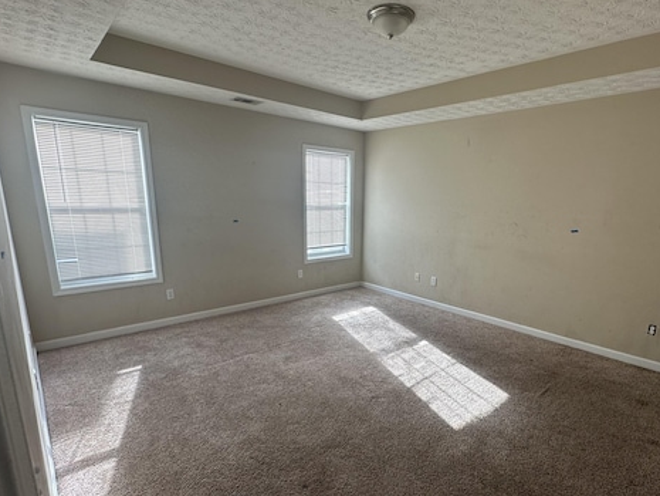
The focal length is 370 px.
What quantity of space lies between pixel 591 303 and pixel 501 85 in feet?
7.17

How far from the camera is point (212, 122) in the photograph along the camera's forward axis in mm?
4231

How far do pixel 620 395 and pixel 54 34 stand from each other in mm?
4595

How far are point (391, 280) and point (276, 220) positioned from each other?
1845 mm

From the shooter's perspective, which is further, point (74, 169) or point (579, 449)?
point (74, 169)

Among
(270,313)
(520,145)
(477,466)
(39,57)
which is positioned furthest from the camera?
(270,313)

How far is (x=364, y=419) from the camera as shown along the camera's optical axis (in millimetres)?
2331

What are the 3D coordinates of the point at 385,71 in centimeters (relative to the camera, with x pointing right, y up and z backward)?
(54, 161, -354)

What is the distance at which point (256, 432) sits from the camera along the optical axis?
225 centimetres

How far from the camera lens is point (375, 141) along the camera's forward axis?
5.37 m

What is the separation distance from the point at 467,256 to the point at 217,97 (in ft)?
10.5

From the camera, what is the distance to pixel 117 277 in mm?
3923

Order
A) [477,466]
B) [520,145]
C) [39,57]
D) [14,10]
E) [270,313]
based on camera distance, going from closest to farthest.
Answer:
[477,466]
[14,10]
[39,57]
[520,145]
[270,313]

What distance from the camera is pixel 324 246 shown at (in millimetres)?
5462

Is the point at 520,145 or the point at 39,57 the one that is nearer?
the point at 39,57

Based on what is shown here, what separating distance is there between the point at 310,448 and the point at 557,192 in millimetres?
3217

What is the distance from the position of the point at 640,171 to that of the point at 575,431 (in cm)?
225

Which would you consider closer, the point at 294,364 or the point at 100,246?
the point at 294,364

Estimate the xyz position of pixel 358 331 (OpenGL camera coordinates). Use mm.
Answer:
(325, -917, -3910)

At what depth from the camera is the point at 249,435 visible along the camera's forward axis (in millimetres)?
2227

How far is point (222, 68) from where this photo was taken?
358cm

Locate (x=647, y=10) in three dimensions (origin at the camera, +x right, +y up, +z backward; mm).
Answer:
(1900, 1404, -2131)

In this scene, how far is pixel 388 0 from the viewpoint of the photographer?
2293 millimetres
